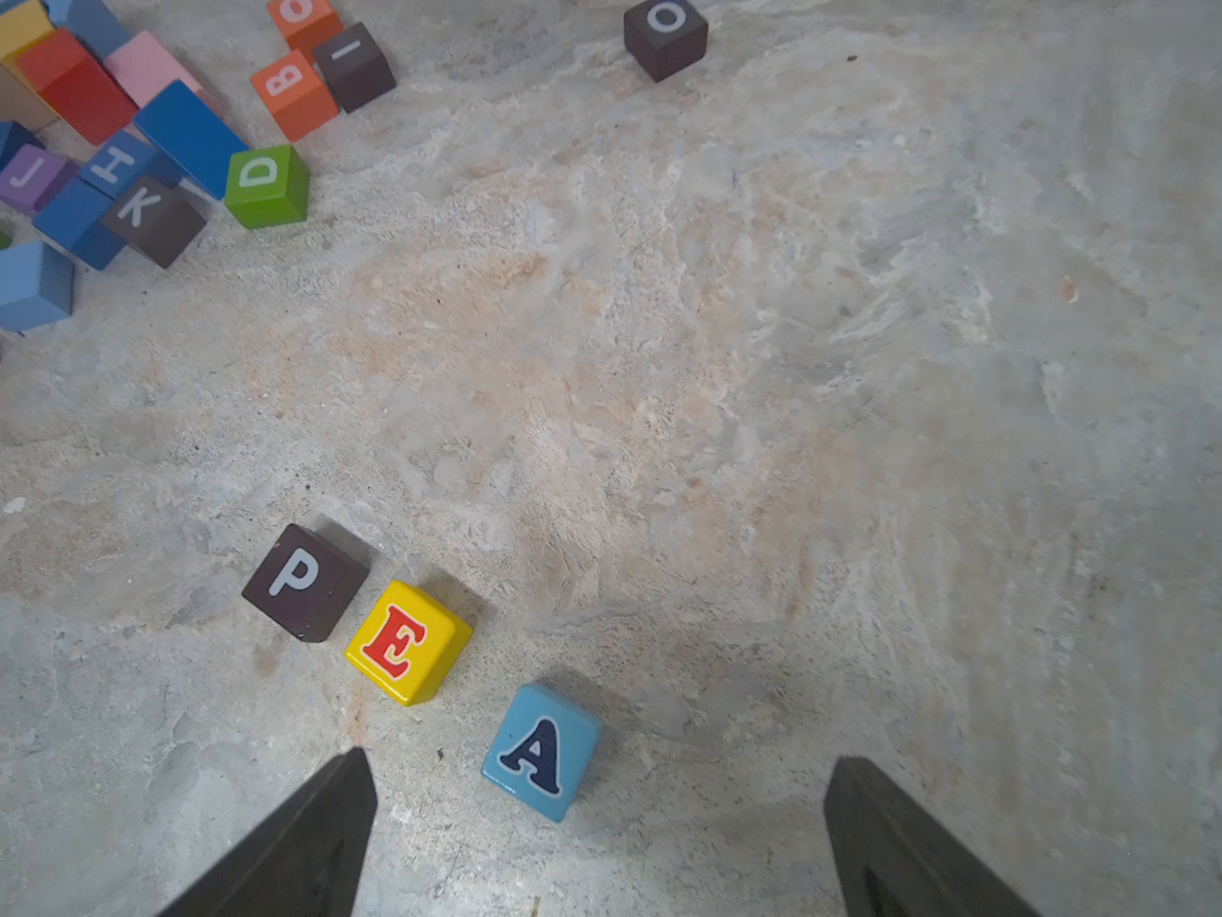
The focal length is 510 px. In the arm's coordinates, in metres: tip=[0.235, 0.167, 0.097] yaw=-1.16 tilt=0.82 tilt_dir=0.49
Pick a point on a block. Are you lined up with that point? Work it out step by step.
Block: pixel (544, 751)
Where the gripper would land if it went straight down: (622, 737)
Offset right in the image ≈ -0.023 m
Offset up in the image ≈ -0.003 m
Image right, in the arm's axes = (cos(yaw), sin(yaw)) = (cos(-1.16), sin(-1.16)) = (0.399, -0.917)
Image up, in the arm's axes = (-sin(yaw), cos(yaw)) = (0.917, 0.399)
Move = offset right × image right + offset up × image up = -0.023 × (0.399, -0.917) + (-0.003) × (0.917, 0.399) = (-0.012, 0.020) m
Goal = tip + move = (0.235, 0.167) + (-0.012, 0.020) = (0.223, 0.187) m
Distance to move = √((-0.012)² + 0.020²) = 0.023 m
Lined up (within 0.02 m)? 0.023 ≥ 0.02, so no
